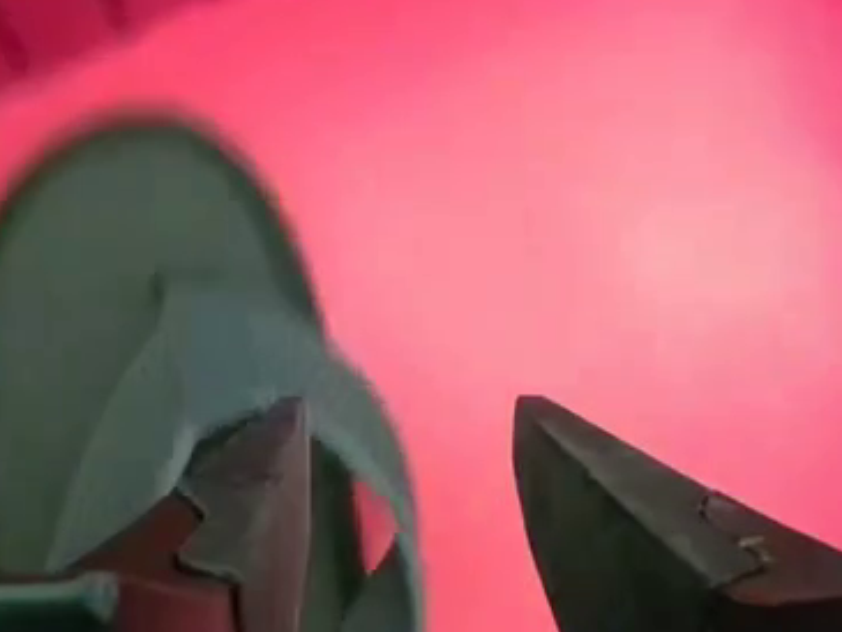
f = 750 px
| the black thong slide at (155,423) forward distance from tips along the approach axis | 5.4cm |
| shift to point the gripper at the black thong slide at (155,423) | 5.4cm to the left / 3.2cm down |
